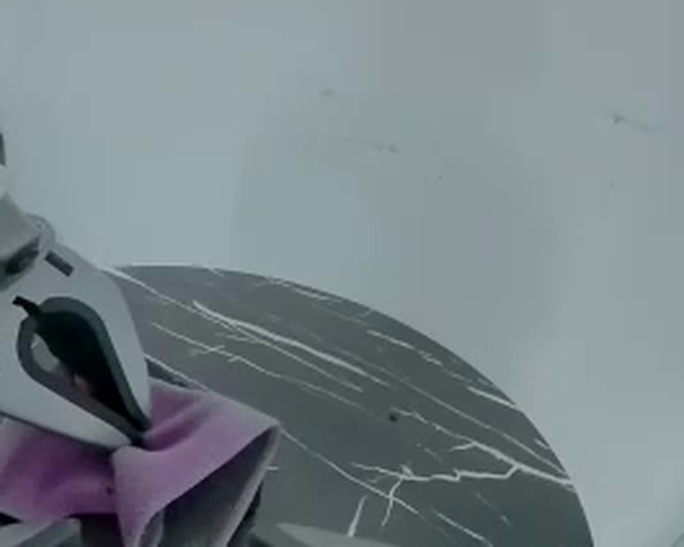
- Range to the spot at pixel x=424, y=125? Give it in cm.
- About 70.5 cm from the camera.
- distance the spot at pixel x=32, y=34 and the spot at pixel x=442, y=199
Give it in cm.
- roughly 138.8 cm
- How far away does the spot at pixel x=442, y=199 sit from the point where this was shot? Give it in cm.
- That's 71.4 cm.
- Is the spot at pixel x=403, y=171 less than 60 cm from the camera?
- nope
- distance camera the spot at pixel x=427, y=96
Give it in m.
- Maybe 0.695 m.
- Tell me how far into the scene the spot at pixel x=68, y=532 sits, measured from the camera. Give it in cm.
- Maybe 6.2 cm.
